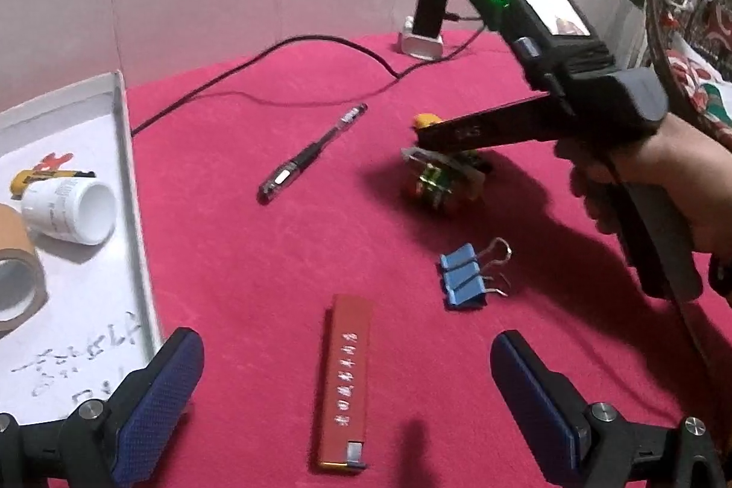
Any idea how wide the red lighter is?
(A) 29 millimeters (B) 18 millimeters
(B)
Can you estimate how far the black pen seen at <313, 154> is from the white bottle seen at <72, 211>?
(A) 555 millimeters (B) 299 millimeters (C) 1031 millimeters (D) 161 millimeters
(D)
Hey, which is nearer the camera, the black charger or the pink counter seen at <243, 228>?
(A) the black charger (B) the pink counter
(B)
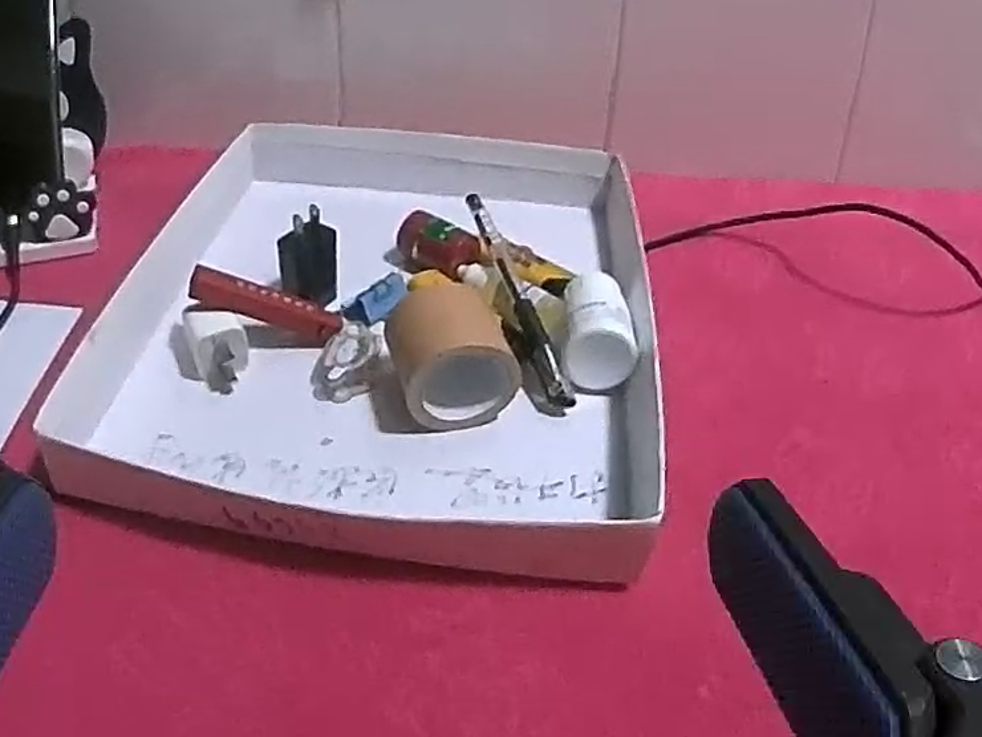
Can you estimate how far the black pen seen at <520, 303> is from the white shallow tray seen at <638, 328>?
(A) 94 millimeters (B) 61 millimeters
(B)
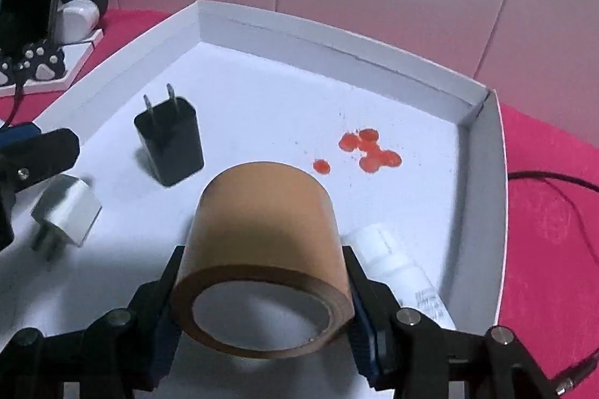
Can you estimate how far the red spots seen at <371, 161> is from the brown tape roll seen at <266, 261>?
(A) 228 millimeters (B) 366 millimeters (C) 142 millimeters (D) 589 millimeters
(C)
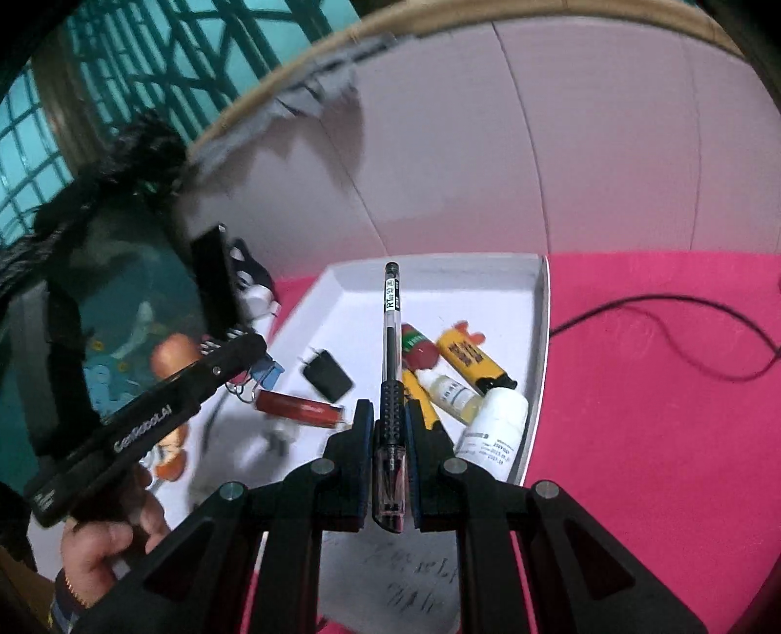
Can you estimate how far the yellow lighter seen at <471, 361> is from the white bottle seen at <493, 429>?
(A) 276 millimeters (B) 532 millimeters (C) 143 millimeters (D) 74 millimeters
(D)
